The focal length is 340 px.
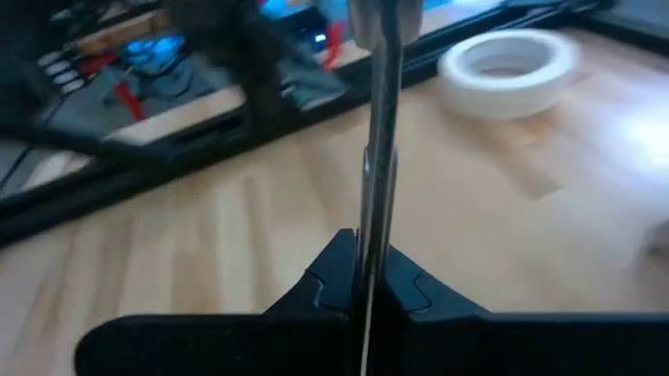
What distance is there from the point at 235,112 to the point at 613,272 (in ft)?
1.245

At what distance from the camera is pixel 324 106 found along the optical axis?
377mm

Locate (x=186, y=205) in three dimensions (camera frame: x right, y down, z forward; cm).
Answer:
(-14.8, 2.1, 34.3)

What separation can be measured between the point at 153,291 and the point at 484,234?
0.851ft

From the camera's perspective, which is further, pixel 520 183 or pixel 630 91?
pixel 630 91

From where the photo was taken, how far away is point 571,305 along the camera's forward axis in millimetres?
191

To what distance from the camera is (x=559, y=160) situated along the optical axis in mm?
264

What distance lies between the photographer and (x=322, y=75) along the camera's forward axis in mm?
373

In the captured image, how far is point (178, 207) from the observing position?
0.344 m

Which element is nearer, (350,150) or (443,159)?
(443,159)

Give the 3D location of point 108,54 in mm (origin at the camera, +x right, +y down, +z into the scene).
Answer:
(-949, -550, 1425)

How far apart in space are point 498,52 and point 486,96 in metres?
0.078

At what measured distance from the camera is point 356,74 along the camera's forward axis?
39.6cm

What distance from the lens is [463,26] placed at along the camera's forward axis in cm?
41.7

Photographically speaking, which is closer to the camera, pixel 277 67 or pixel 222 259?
pixel 222 259

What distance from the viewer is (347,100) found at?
1.250ft

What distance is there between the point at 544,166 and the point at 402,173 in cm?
10.9
